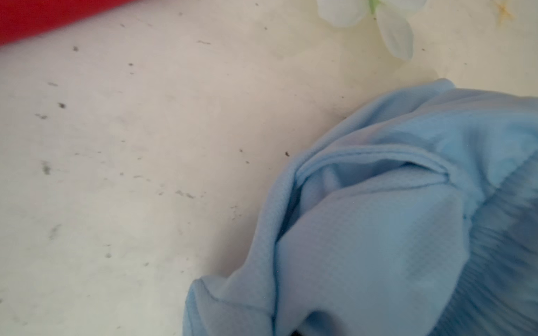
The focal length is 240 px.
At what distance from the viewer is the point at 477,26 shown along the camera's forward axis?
0.208m

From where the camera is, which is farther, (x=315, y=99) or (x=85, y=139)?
(x=315, y=99)

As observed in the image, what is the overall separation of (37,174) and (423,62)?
0.870ft

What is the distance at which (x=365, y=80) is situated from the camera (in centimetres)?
17.4

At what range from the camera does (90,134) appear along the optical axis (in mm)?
125

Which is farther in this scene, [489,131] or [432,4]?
[432,4]

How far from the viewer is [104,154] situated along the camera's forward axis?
12.7 centimetres

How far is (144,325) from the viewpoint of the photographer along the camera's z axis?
13.0cm

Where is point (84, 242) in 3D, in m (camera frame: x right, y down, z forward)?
(-0.096, 0.036, 0.124)

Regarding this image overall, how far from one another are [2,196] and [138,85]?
8.1cm

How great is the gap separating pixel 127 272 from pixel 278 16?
0.561ft

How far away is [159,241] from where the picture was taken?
133mm

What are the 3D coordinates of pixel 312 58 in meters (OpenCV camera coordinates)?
(0.030, -0.071, 0.162)

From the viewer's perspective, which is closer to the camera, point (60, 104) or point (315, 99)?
point (60, 104)

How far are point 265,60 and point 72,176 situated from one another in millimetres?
124

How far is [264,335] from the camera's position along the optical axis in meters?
0.069

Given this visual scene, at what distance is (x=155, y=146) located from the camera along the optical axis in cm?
13.4
